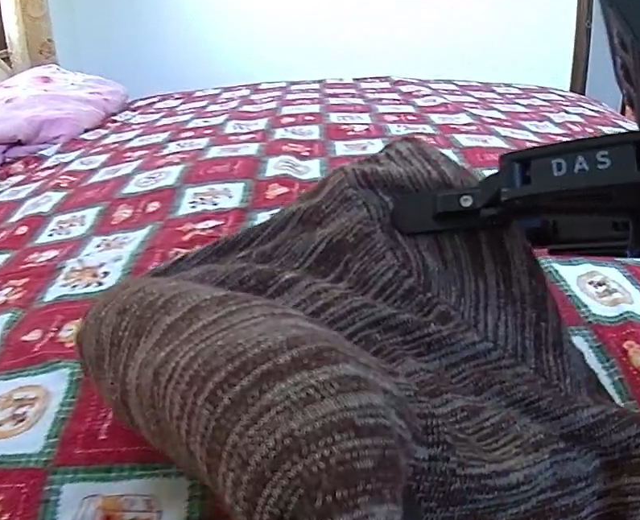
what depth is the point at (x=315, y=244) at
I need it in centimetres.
The depth is 20.6 cm.
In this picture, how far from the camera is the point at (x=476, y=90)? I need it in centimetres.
About 128.9 cm from the camera.
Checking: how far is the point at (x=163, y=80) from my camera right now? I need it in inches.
It's about 87.0 in away.
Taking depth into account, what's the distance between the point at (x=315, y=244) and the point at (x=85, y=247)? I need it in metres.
They're about 0.386 m apart.
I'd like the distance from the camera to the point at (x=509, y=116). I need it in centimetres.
Roughly 98.9 cm.
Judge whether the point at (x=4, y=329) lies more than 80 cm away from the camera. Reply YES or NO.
NO
